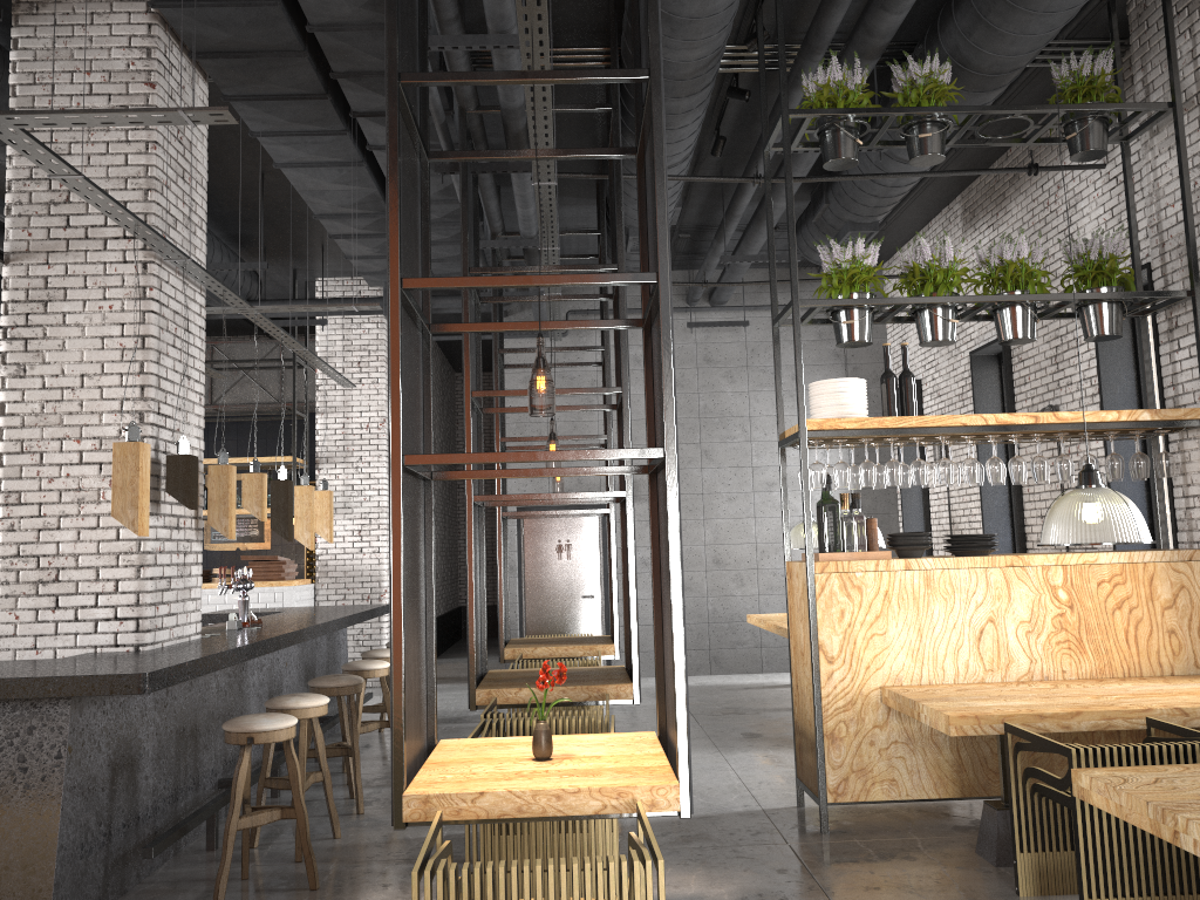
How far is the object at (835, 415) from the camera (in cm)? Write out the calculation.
Edges: (808, 414), (867, 413)
True size ≈ 34.3 cm
Size in the image = √((867 - 808)² + (414 - 413)²) = 59 px
Focal length ≈ 1040 px
Depth = focal length · true size / size in the image = 1040 · 34.3 / 59 = 604.6 cm
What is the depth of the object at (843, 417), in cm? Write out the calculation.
Edges: (819, 418), (868, 416)
True size ≈ 28.6 cm
Size in the image = √((868 - 819)² + (418 - 416)²) = 49 px
Depth = focal length · true size / size in the image = 1040 · 28.6 / 49 = 607.0 cm
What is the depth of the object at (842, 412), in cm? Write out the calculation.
Edges: (808, 413), (868, 412)
True size ≈ 34.9 cm
Size in the image = √((868 - 808)² + (413 - 412)²) = 60 px
Depth = focal length · true size / size in the image = 1040 · 34.9 / 60 = 604.9 cm
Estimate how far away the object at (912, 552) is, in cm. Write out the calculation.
Edges: (892, 552), (932, 552)
True size ≈ 23.4 cm
Size in the image = 932 - 892 = 40 px
Depth = focal length · true size / size in the image = 1040 · 23.4 / 40 = 608.4 cm
